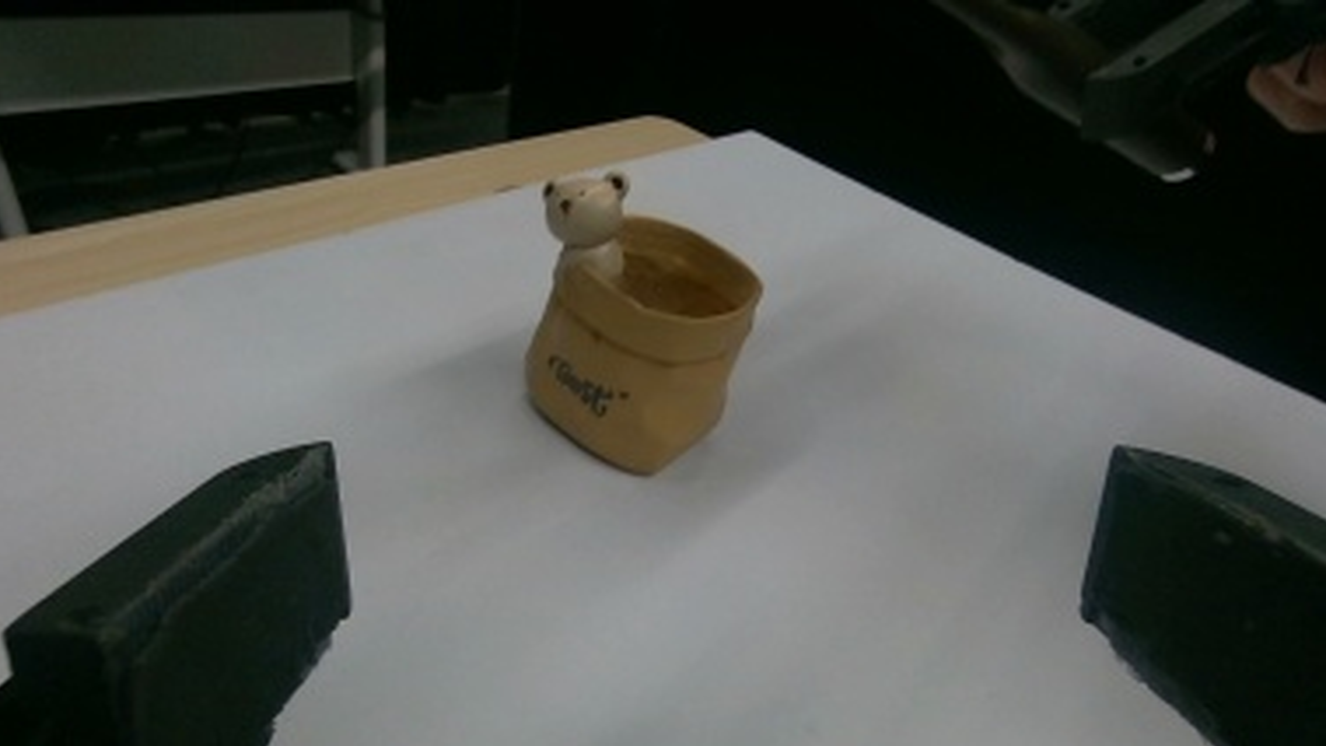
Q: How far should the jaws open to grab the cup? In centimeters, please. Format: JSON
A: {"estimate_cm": 7.4}
